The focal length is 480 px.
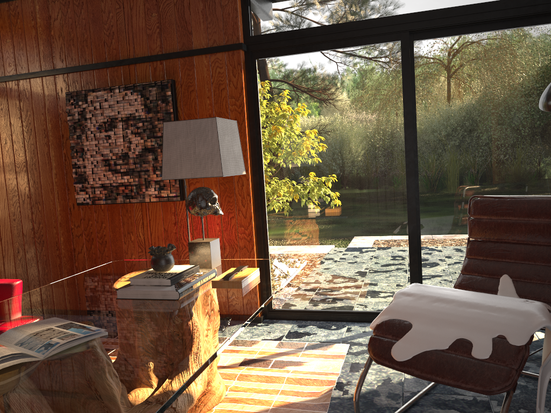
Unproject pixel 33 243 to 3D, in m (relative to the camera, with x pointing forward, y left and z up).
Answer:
(3.94, 2.00, -0.31)

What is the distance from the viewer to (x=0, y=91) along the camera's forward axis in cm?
387

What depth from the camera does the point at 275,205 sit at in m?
3.42

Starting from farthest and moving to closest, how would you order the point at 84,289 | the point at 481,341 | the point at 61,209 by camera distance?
the point at 61,209 → the point at 84,289 → the point at 481,341

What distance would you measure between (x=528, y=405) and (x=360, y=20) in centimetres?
239

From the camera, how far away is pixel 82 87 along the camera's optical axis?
3658 mm

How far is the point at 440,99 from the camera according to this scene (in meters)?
3.08

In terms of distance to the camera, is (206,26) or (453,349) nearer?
(453,349)

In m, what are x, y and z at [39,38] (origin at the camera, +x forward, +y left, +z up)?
(3.72, 1.84, 1.31)

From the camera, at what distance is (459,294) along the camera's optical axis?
1977mm

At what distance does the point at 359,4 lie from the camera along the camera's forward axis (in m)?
3.11

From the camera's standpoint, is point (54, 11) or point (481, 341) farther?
point (54, 11)

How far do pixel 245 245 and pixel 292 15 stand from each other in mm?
1623

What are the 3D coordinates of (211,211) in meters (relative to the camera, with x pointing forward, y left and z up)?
(2.35, 0.31, -0.02)

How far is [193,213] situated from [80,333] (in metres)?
0.99

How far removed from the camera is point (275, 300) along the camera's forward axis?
11.5ft

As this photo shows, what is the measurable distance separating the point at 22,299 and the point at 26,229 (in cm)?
218

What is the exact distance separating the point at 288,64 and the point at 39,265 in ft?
8.55

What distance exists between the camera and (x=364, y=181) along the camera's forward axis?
3225 millimetres

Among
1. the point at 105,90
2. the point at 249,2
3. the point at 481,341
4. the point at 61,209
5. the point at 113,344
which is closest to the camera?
the point at 113,344

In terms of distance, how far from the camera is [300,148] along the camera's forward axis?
3.32 metres

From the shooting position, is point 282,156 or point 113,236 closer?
point 282,156

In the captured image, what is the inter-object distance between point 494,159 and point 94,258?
3.01 m
